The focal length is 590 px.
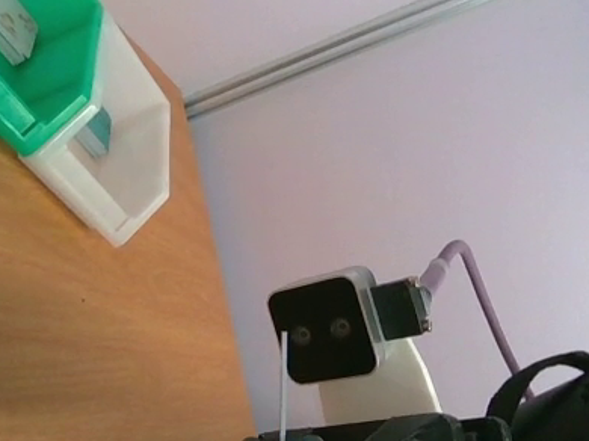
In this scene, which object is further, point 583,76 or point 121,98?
point 583,76

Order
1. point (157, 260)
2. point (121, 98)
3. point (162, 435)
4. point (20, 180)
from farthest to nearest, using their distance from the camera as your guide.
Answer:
point (157, 260) > point (121, 98) > point (162, 435) > point (20, 180)

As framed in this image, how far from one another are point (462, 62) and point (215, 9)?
1.195 feet

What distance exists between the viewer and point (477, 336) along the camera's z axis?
765mm

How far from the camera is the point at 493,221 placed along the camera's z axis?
80.8 centimetres

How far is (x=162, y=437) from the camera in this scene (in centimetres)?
53.6

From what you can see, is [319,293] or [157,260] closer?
[319,293]

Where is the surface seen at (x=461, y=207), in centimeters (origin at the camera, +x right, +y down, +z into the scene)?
(23.0, -1.7, 82.5)

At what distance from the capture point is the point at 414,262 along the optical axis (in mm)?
819

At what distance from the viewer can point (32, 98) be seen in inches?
18.49

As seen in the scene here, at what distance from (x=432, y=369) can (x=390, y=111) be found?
1.250 feet

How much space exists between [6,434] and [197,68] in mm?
679

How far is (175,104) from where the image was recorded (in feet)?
3.009

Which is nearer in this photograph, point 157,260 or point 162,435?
point 162,435

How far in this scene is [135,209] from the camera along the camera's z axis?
1.751 feet

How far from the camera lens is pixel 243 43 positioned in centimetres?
89.6

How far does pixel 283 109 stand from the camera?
0.947 meters

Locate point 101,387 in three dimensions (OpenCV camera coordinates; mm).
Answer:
(-158, 137, 473)

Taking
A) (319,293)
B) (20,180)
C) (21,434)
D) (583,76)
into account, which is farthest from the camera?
(583,76)

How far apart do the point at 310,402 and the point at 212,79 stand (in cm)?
52.6

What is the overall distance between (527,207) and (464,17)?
0.309 m

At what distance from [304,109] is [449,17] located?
0.255 meters

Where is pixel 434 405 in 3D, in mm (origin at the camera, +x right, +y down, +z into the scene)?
(53, 70, 221)
